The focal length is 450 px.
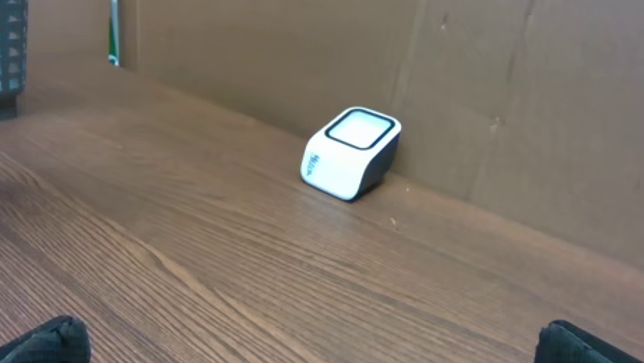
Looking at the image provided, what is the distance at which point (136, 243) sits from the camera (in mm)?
426

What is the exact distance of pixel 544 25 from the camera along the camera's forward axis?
0.528 metres

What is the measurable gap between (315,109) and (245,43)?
0.617ft

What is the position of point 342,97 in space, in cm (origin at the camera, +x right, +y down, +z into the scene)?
(3.3, -13.3, 71.1)

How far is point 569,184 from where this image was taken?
1.835 ft

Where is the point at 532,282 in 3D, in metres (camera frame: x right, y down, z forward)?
(0.223, 0.107, 0.477)

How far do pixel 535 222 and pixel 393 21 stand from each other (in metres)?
0.335

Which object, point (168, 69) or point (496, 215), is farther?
point (168, 69)

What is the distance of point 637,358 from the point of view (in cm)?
39.7

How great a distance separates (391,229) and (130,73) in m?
0.709

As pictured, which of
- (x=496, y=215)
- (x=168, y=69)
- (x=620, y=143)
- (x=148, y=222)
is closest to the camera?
(x=148, y=222)

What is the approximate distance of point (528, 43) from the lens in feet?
1.781

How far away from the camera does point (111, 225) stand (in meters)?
0.445

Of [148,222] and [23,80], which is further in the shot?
[23,80]

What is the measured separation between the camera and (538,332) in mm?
405

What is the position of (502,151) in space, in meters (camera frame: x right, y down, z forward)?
(0.238, -0.040, 0.595)

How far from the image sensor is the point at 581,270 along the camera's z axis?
0.518m

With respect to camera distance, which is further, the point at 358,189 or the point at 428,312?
the point at 358,189

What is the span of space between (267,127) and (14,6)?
1.276 ft

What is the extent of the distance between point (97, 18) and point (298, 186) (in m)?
0.776

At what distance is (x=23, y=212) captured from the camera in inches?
17.34

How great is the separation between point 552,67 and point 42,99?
75.4 centimetres

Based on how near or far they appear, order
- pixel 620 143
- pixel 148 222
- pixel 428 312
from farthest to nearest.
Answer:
pixel 620 143 > pixel 148 222 > pixel 428 312
